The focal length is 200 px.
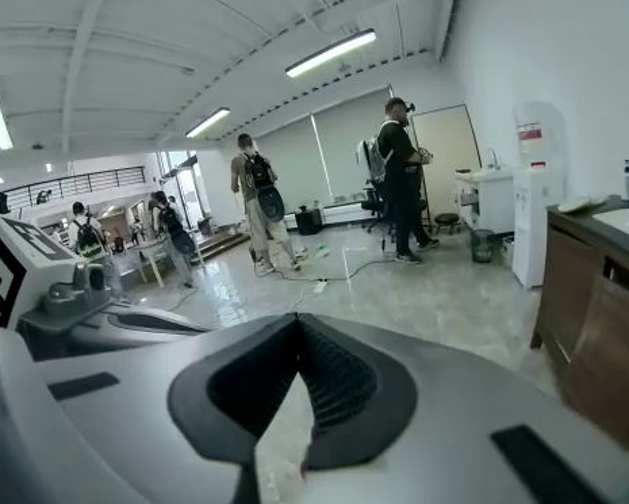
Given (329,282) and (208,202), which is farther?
(208,202)

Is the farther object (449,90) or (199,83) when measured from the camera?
(449,90)

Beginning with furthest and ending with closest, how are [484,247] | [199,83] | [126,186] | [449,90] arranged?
[126,186], [449,90], [199,83], [484,247]

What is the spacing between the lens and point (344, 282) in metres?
2.201

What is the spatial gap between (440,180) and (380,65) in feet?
8.079

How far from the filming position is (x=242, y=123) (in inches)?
172.16

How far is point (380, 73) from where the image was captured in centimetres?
292.3

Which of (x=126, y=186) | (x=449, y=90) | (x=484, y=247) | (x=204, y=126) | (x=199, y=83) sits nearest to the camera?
(x=484, y=247)

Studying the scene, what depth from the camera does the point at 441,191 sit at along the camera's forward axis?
294.5 centimetres

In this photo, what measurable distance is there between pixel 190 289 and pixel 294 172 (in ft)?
11.263

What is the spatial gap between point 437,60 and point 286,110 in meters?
3.303

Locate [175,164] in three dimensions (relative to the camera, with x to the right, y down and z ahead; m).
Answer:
(-3.612, -2.170, 4.277)

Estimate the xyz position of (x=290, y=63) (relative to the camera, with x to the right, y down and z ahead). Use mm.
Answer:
(-329, -2830, 2290)

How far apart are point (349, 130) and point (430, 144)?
68.09 inches

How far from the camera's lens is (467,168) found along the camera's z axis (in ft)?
8.596

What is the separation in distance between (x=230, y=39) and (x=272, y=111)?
9.124 feet

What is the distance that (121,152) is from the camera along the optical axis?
106.31 inches

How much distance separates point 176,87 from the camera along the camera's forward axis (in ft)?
6.611

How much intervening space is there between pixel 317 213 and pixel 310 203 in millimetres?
440

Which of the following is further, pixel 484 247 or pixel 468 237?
pixel 468 237

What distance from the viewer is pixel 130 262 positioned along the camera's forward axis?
3700mm

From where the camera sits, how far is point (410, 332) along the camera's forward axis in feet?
4.320

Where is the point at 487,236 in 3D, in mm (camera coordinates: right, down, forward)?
(1764, -98, 1762)
